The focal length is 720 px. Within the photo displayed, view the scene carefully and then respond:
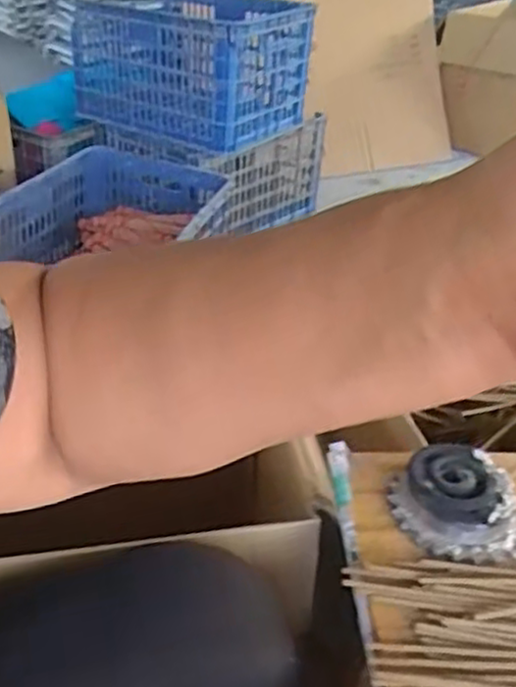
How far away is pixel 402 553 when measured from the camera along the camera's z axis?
476mm

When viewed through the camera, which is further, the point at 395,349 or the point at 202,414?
the point at 202,414

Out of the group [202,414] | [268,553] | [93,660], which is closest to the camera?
[202,414]

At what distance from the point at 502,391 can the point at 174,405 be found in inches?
19.59

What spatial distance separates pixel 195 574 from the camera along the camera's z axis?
41.8 cm

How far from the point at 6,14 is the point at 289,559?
261.5 cm

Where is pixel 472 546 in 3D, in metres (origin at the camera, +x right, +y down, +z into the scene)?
(0.136, 0.129, 0.478)

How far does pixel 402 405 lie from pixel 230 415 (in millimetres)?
56

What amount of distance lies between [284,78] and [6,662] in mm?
1338

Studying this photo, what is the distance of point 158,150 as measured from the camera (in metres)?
1.494

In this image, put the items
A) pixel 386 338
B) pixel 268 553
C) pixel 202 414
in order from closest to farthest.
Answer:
pixel 386 338
pixel 202 414
pixel 268 553

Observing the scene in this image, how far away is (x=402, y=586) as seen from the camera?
452mm

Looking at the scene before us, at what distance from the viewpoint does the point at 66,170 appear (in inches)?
53.78

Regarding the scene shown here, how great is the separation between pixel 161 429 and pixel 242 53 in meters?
1.265

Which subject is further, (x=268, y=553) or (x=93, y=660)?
(x=268, y=553)

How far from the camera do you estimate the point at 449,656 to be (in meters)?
0.420

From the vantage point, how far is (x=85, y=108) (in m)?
1.595

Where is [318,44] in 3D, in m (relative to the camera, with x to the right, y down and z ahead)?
(0.176, -0.877, 2.065)

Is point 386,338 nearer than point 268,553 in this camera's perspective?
Yes

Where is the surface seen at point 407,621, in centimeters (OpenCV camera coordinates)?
(8.6, 16.2, 43.8)

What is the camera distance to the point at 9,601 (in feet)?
1.452

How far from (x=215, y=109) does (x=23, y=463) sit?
1209 mm

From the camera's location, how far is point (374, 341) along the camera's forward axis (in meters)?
0.194
